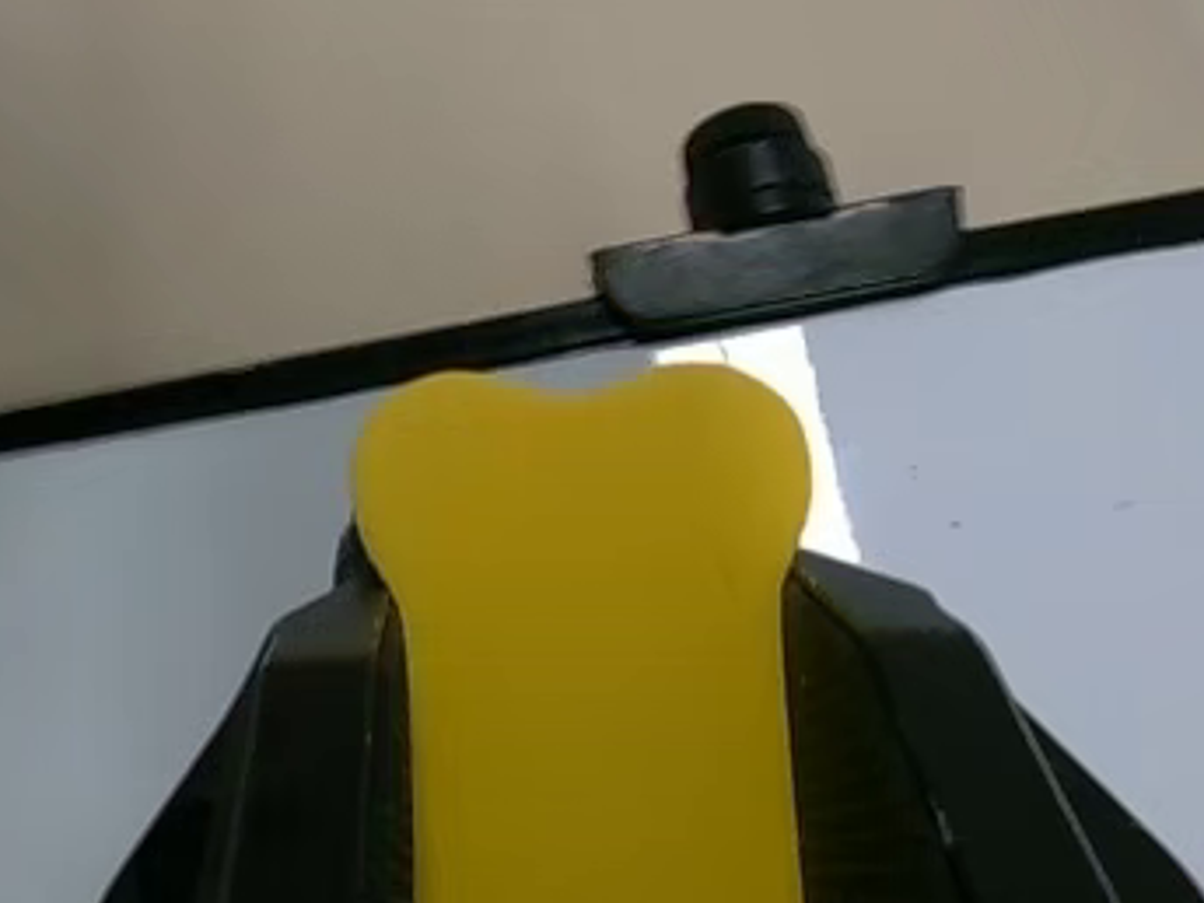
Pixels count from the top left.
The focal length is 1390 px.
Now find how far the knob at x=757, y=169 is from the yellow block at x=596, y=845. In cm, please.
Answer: 5.7 cm
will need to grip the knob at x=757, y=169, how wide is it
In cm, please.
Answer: 1.1 cm
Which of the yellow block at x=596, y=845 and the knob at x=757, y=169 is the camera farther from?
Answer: the knob
